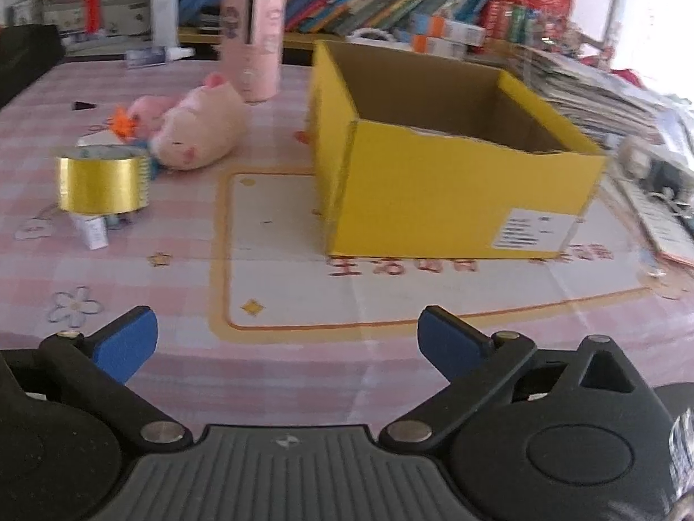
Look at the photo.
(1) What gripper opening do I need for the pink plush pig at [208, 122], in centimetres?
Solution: 7
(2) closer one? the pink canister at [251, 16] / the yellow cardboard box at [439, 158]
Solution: yellow cardboard box
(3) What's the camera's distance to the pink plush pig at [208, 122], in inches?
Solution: 16
